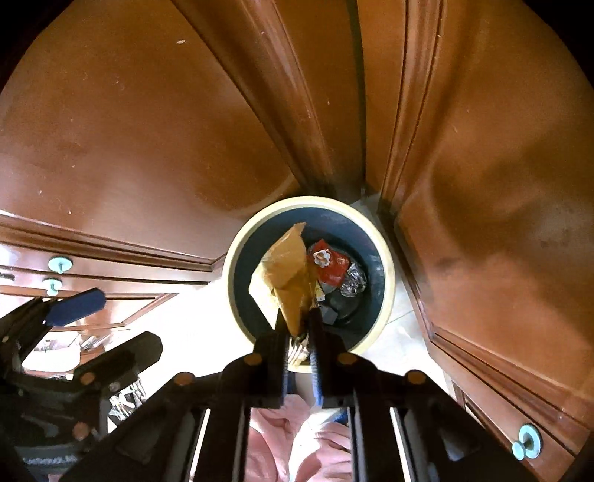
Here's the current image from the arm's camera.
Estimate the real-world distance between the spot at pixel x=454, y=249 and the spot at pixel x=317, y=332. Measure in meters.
0.153 m.

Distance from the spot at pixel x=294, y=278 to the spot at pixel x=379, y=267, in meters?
0.214 m.

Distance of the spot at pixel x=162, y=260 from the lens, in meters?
0.321 m.

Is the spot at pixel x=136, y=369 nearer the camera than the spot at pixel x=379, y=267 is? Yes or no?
Yes.

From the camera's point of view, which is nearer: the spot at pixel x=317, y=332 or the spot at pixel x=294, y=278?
The spot at pixel x=317, y=332.

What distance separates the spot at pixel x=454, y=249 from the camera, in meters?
0.167 m.

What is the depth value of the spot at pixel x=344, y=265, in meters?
0.444 m.

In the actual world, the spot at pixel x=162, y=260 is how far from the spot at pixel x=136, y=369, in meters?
0.292 m.

